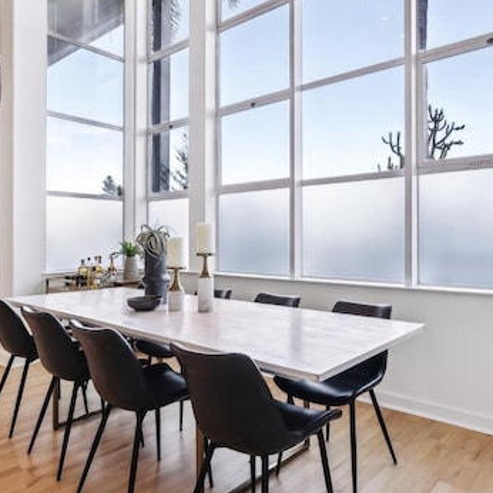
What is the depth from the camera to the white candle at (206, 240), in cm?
250.2
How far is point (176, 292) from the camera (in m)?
2.61
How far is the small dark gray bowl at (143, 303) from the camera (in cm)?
259.0
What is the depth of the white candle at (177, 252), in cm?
255.3
